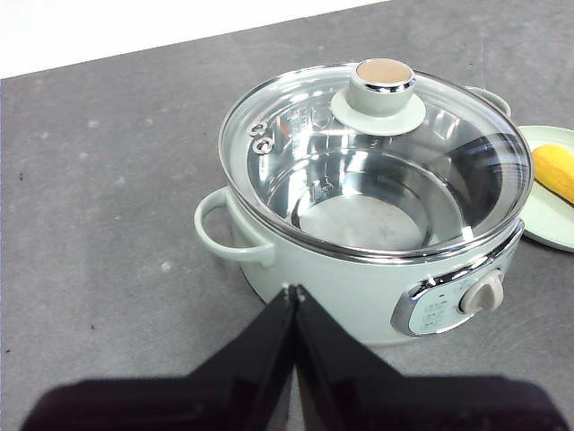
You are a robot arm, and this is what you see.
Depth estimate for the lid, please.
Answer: From the viewpoint of this photo, the lid is 409 millimetres away.
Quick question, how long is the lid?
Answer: The maximum extent of the lid is roughly 227 millimetres.
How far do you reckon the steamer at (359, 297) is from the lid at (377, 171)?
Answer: A straight line from the steamer to the lid would be 168 millimetres long.
